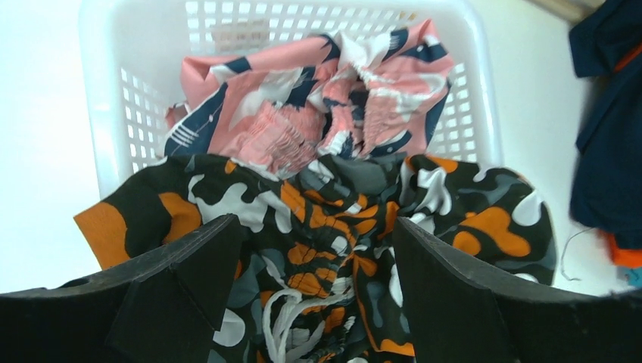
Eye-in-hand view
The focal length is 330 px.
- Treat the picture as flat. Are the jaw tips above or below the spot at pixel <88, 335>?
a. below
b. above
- b.
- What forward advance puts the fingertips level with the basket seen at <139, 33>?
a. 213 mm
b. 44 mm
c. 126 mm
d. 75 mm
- c.
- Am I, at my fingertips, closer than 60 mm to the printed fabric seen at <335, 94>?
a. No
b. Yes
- a.
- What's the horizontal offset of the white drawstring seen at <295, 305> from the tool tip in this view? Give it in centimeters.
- 1.4 cm left.
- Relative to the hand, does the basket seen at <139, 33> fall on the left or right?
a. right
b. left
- b.
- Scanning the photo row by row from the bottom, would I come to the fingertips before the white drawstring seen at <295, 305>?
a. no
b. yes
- a.
